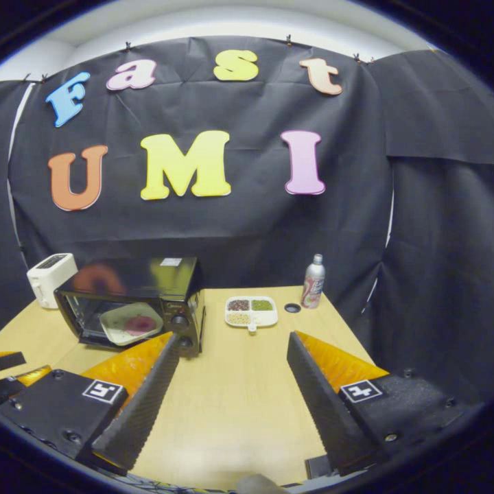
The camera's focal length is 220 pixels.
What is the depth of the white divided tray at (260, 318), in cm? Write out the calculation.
Physical size ~ 15.9 cm
Opposite edges: (225, 314), (277, 314)
Size in pixels = 277 - 225 = 52 px
Distance = focal length * physical size / size in pixels = 220 * 15.9 / 52 = 67.3 cm
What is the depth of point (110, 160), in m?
0.66
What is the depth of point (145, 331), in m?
0.47
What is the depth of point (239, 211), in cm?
78.1
